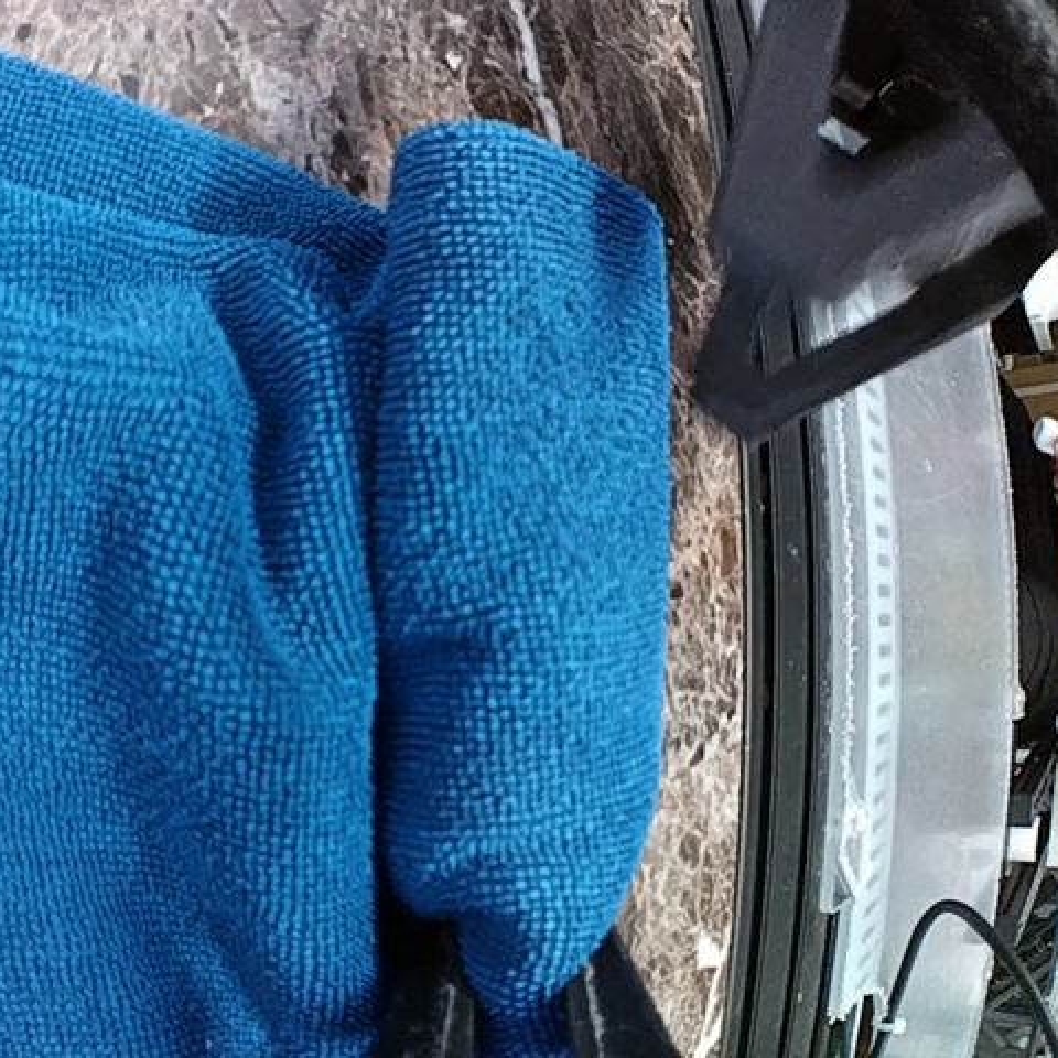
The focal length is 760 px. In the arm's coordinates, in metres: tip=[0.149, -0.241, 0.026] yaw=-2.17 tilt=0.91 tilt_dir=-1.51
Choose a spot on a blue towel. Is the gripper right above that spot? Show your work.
Blue towel: pixel (243, 490)
Where the gripper would land: (462, 909)
Error right in the image ≈ -0.038 m
Error up in the image ≈ 0.056 m
Image right, in the arm's axes = (cos(yaw), sin(yaw)) = (cos(-2.17), sin(-2.17)) = (-0.564, -0.826)
Image up, in the arm's axes = (-sin(yaw), cos(yaw)) = (0.826, -0.564)
Move = error right × image right + error up × image up = -0.038 × (-0.564, -0.826) + 0.056 × (0.826, -0.564) = (0.068, 0.000) m
Goal = tip + move = (0.149, -0.241) + (0.068, 0.000) = (0.217, -0.241) m
Distance to move = √(0.068² + 0.000²) = 0.068 m
Lined up (within 0.02 m)? 0.068 ≥ 0.02, so no
